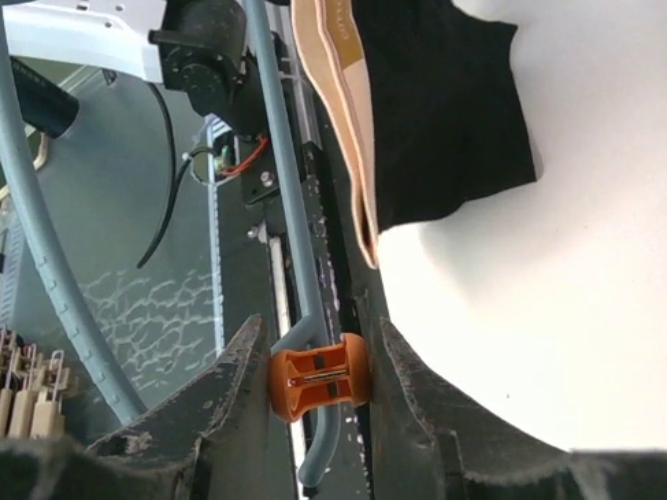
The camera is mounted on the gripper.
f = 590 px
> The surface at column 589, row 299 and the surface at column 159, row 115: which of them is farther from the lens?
the surface at column 159, row 115
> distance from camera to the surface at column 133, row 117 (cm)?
76.6 cm
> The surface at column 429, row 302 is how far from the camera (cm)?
43.5 cm
